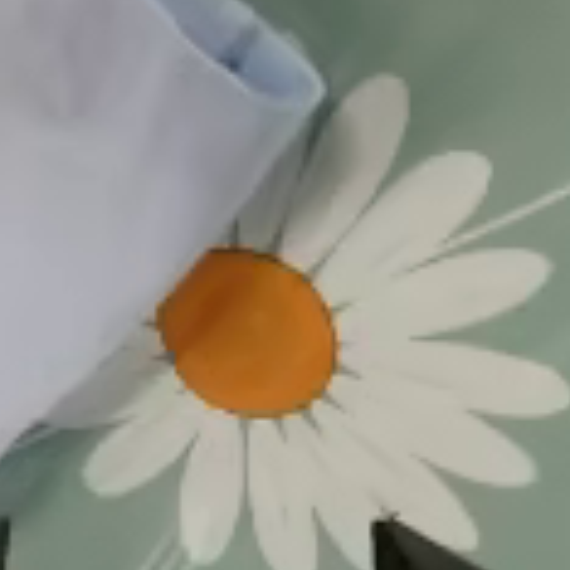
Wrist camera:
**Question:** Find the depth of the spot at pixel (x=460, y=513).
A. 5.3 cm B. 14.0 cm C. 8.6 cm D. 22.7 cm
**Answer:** D

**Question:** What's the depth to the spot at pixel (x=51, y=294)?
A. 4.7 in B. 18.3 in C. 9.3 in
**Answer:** C

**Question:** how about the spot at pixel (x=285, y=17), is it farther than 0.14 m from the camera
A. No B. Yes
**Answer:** B

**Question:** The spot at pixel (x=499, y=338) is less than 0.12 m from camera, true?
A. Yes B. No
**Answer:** B

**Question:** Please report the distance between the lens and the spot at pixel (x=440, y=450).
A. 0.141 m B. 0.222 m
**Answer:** B

